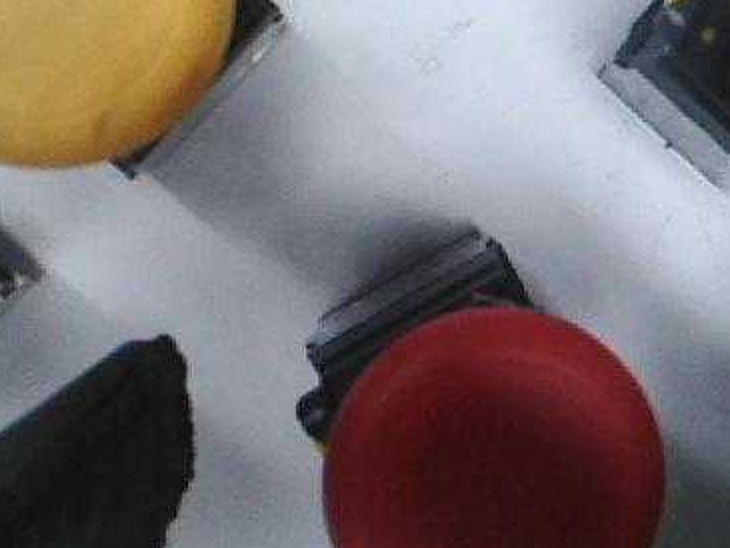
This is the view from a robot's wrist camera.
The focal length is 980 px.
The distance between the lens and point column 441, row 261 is 17 cm.
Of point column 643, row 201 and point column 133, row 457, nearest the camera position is point column 133, row 457.
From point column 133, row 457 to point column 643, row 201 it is 12 cm.
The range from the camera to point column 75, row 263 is 18 cm.
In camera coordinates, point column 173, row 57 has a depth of 11 cm.
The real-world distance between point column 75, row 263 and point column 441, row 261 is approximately 6 cm.
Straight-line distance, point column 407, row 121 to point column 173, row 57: 8 cm.
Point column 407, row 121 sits 18 cm from the camera.
